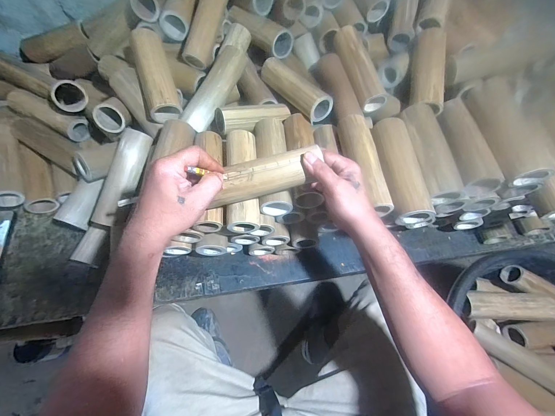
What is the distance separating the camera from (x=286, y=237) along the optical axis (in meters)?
0.48

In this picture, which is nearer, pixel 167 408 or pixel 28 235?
pixel 167 408

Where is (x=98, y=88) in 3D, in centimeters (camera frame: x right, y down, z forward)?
(-46.5, -31.2, 65.7)

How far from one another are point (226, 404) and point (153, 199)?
414 millimetres

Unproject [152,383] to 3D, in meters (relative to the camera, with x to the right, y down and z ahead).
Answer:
(-0.221, 0.311, 0.446)

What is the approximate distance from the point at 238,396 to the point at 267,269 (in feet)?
0.79

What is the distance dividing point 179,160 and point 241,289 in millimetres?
330

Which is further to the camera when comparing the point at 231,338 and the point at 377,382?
the point at 231,338

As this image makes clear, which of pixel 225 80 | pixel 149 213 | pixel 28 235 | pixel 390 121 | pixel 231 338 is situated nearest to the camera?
pixel 149 213

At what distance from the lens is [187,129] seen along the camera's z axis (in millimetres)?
463

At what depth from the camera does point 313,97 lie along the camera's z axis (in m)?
0.45

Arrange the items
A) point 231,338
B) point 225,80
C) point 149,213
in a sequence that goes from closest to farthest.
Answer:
1. point 149,213
2. point 225,80
3. point 231,338

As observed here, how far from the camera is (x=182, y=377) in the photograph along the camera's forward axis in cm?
45.8

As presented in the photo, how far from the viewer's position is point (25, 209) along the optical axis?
0.54 meters

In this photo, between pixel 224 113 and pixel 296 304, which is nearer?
pixel 224 113

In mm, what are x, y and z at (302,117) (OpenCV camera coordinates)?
(46, -171, 477)

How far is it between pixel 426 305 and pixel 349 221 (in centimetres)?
13.7

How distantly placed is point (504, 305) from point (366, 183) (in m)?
0.46

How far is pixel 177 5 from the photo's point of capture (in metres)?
0.54

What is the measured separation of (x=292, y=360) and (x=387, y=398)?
0.49 m

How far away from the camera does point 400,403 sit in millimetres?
460

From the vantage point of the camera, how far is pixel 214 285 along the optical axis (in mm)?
514

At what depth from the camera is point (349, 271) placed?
0.54m
